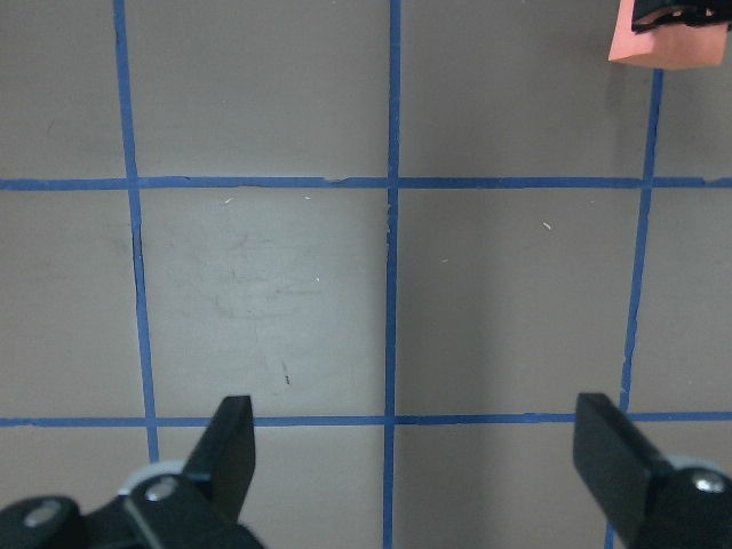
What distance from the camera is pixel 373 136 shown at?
0.49 metres

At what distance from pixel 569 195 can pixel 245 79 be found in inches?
12.39

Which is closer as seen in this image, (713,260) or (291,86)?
(291,86)

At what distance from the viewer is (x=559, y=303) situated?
1.718 ft

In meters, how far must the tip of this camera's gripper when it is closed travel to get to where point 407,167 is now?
0.36

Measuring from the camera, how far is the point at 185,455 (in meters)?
0.54

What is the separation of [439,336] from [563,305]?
124 mm

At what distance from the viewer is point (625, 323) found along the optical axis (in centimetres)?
52.9

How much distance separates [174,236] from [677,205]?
1.563ft

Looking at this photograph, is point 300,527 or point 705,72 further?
point 300,527

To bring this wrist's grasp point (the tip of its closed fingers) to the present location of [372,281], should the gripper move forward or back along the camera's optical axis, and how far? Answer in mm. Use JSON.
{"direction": "forward", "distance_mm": 355}

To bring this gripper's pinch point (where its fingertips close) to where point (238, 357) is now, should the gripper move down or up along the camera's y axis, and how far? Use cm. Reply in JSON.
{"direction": "down", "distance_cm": 4.5}

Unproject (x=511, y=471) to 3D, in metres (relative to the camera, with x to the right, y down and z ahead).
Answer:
(0.142, 0.208, 0.558)

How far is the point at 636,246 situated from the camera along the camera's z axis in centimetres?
51.4

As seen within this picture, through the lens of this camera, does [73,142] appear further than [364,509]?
No

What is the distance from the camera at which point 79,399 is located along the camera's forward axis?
0.53 metres

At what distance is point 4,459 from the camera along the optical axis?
539 millimetres

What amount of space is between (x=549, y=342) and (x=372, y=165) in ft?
0.81

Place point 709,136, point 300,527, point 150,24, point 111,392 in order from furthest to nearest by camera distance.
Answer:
point 300,527 → point 111,392 → point 709,136 → point 150,24

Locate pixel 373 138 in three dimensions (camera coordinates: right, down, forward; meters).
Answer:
(-0.002, -0.122, 0.488)

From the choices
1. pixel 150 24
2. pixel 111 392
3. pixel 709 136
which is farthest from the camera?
pixel 111 392

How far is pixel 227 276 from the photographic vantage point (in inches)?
20.05

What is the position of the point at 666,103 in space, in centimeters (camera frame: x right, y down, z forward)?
(26.7, -15.5, 48.9)

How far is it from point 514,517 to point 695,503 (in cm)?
53.4

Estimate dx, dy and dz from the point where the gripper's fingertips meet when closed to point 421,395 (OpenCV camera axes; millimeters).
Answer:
(35, 85, 379)

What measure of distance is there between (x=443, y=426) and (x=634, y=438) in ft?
1.46

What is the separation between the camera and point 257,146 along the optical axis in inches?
19.16
